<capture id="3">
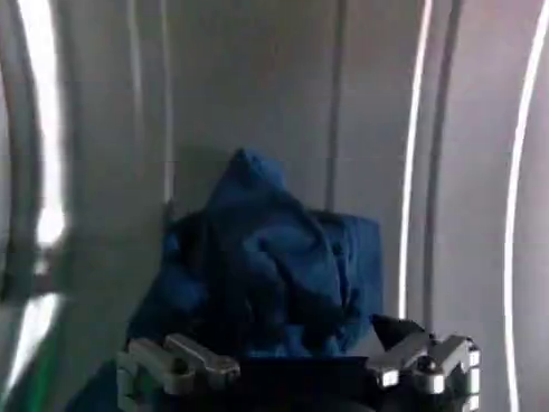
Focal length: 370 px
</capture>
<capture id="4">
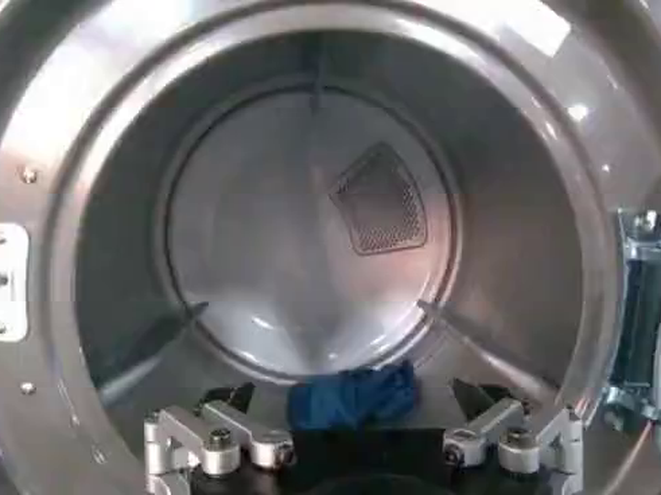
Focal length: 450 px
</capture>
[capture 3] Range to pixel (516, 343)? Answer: 19.6 cm
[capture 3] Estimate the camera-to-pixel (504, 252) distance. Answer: 19.3 cm
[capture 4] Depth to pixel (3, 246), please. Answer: 5.0 cm
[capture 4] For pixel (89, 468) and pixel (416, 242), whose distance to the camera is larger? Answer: pixel (416, 242)
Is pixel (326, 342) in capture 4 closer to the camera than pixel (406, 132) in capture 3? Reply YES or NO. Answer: YES
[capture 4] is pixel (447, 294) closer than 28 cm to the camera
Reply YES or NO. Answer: YES
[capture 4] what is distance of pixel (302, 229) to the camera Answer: 14.1 cm
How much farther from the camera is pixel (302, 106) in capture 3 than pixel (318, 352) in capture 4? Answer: 3.5 cm
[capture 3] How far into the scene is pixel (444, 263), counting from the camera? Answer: 19.3 cm
